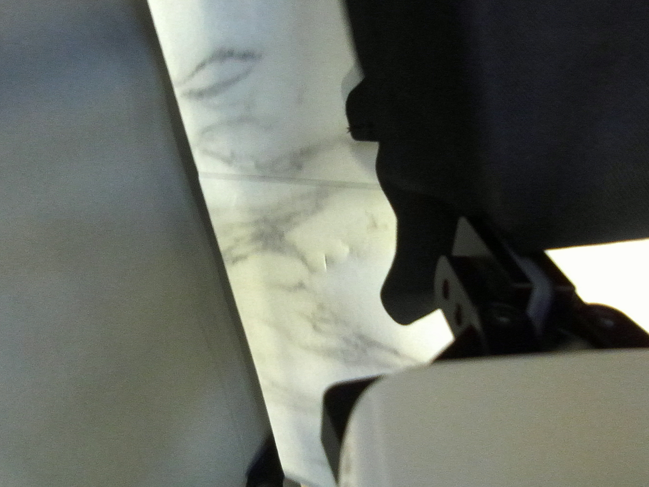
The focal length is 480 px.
Depth-wise, of the surface at x=168, y=50 and the surface at x=189, y=362, the nearer is the surface at x=168, y=50.
The camera is separated from the surface at x=130, y=466 by 32.3cm.
From the lens, the surface at x=115, y=164 is about 27.8cm away.
The distance from the camera to the surface at x=66, y=25 comes out to 24.3cm.
